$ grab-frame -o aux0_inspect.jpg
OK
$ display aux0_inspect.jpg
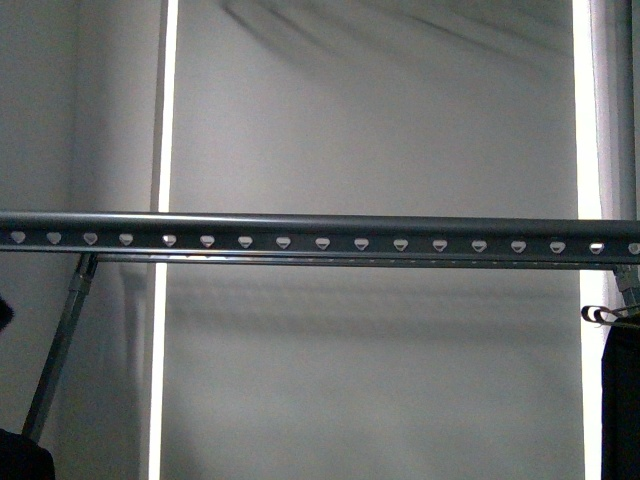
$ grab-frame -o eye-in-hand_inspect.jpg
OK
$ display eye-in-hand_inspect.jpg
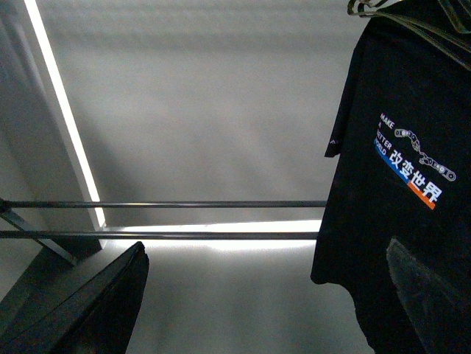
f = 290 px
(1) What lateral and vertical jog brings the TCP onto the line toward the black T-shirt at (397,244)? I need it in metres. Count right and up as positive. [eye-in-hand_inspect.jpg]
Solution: [+0.045, +0.004]
